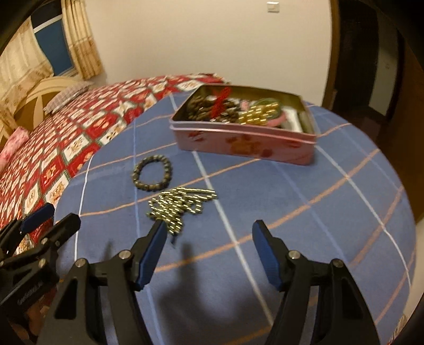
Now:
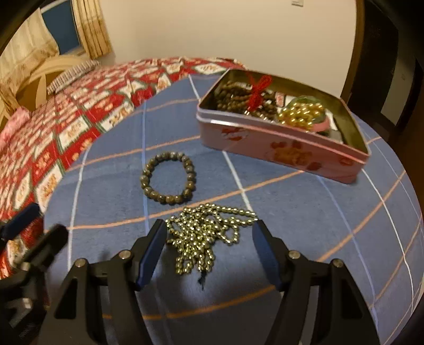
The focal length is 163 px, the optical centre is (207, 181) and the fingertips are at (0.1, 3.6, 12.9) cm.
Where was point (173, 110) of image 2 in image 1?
[157, 124]
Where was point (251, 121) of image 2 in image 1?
[211, 125]
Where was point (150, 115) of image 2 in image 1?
[139, 129]
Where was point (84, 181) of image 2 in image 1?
[89, 182]
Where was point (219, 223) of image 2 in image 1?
[187, 200]
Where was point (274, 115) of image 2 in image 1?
[237, 118]
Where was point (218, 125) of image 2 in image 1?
[185, 131]
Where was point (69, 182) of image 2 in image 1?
[77, 184]
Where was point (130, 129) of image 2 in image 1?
[124, 141]
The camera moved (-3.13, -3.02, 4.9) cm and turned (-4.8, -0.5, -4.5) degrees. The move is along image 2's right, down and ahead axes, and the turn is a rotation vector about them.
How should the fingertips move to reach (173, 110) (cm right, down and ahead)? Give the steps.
Match in image 1: (157, 124)
Lens distortion: too large to triangulate
Depth by eye: about 22.9 cm
Right of the camera: about -5.2 cm
Down from the camera: about -10.8 cm
From the fingertips = (right, down, depth) - fingertips = (-5.2, -10.8, 22.9) - (0.1, 3.6, 12.9) = (-5.3, -14.4, 10.0) cm
Between the fingers? no
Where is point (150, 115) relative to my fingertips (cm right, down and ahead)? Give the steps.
Match in image 1: (139, 129)
Lens distortion: too large to triangulate
Depth by eye: about 22.7 cm
Right of the camera: about -8.8 cm
Down from the camera: about -10.3 cm
From the fingertips = (right, down, depth) - fingertips = (-8.8, -10.3, 22.7) - (0.1, 3.6, 12.9) = (-8.9, -13.9, 9.8) cm
Between the fingers? no
